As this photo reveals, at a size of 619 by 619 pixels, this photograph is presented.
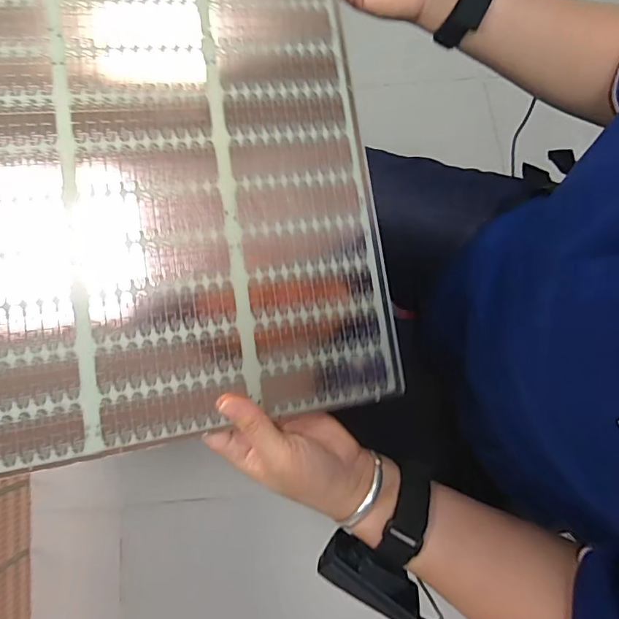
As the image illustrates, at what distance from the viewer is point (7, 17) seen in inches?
11.14

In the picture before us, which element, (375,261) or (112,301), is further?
(375,261)

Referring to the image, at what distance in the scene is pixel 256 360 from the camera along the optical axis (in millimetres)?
338

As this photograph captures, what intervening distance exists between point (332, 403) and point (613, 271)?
19.8cm

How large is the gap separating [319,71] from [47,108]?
0.699 ft

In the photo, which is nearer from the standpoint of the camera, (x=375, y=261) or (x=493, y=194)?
(x=375, y=261)

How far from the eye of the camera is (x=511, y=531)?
351 millimetres

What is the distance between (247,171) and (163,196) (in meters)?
0.067

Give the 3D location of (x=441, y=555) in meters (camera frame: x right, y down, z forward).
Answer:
(0.086, 0.162, 0.340)

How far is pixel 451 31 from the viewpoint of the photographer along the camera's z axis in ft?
1.264

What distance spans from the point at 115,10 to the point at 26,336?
0.812 feet

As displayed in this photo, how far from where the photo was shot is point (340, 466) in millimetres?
335

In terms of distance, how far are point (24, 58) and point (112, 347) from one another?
21.5 centimetres

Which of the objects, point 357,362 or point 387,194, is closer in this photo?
point 357,362

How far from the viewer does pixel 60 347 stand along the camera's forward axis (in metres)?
0.297

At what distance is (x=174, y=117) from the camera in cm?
32.5

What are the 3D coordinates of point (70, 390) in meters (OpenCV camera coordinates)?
(-0.161, 0.052, 0.298)

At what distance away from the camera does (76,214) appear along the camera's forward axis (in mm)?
298

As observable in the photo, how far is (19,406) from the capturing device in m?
0.288

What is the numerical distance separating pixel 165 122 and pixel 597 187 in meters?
0.298

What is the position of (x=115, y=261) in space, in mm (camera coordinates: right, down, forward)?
(-139, -36, 309)
